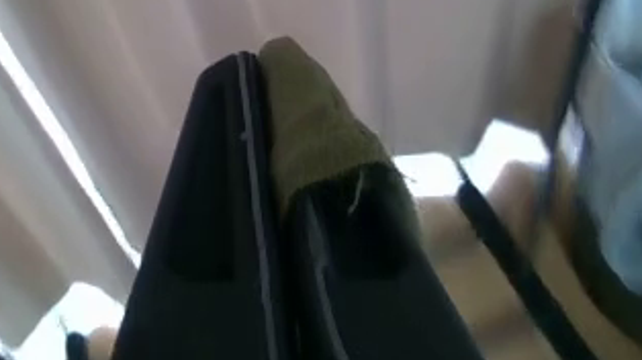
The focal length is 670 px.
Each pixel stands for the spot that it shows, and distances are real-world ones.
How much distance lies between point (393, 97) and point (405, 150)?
16.2 centimetres

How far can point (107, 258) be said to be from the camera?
38.85 inches

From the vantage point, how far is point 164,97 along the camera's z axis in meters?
0.792

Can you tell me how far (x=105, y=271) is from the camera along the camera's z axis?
3.326ft

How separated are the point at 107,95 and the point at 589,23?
51.4 cm

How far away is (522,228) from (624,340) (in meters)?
0.213

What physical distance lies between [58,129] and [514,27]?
642mm

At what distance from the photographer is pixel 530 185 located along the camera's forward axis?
3.996 ft

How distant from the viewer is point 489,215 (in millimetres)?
1191

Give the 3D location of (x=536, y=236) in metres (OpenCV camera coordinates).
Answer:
(0.344, 0.086, 1.170)

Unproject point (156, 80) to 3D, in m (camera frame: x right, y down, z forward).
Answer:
(-0.193, -0.118, 0.758)

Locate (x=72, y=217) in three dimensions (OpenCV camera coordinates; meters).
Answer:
(-0.340, 0.052, 0.883)

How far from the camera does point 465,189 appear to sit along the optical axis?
1.225 m

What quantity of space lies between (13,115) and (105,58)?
0.401ft

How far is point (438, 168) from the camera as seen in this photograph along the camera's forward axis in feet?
3.978

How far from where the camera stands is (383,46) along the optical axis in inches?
35.12

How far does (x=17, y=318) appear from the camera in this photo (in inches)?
40.95

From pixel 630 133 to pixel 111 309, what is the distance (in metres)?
0.829
